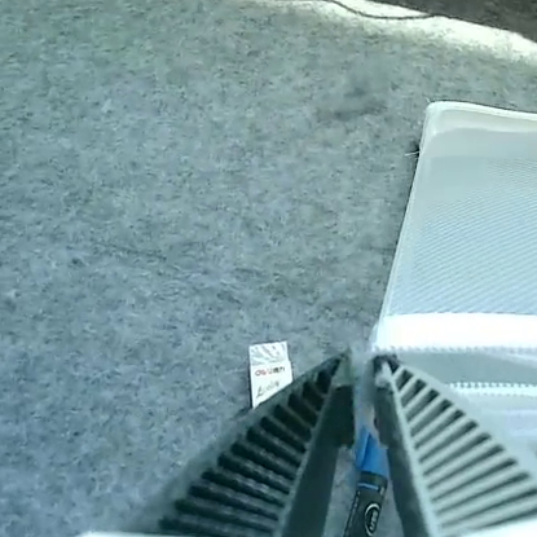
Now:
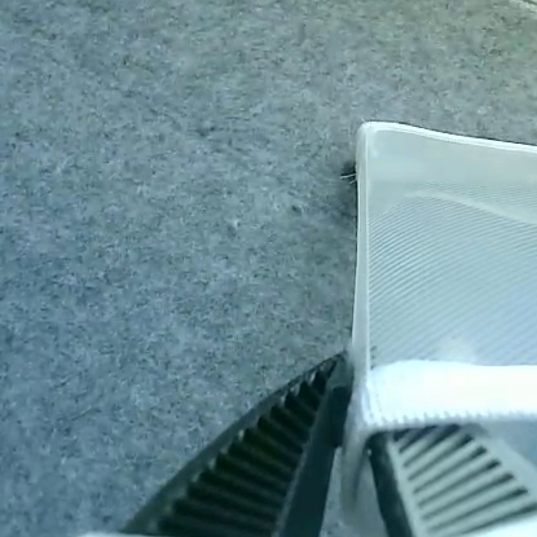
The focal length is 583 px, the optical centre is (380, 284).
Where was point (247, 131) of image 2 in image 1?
[6, 196]
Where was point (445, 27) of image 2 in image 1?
[197, 41]
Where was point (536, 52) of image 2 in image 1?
[292, 45]
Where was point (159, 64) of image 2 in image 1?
out of view
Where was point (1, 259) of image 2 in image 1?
out of view
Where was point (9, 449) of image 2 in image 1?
out of view
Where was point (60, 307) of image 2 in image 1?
out of view
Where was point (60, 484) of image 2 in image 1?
out of view
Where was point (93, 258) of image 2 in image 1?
out of view
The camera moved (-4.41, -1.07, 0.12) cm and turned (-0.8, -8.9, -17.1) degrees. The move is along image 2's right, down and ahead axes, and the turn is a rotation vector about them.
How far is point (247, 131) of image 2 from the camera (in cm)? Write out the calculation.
Same point in image 1: (6, 196)
Lens distortion: small
Without the rotation = (6, 196) rotated by (0.8, 8.9, 17.1) degrees = (160, 109)
Shift in x = 160 - 247 = -87 px
Pixels from centre = 160 - 380 = -220 px
Depth = (focal length * move right - pixels from centre * move ahead) / shift = (583 * (-4.41) - (-220) * 0.12) / (-87) = (-2571.03 - (-26.4)) / (-87) = -2544.63 / (-87) = 29.2 cm
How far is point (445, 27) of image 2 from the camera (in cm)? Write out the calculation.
Same point in image 1: (197, 41)
Lens distortion: small
Without the rotation = (197, 41) rotated by (0.8, 8.9, 17.1) degrees = (368, 9)
Shift in x = 368 - 445 = -77 px
Pixels from centre = 368 - 380 = -12 px
Depth = (focal length * move right - pixels from centre * move ahead) / shift = (583 * (-4.41) - (-12) * 0.12) / (-77) = (-2571.03 - (-1.44)) / (-77) = -2569.59 / (-77) = 33.4 cm
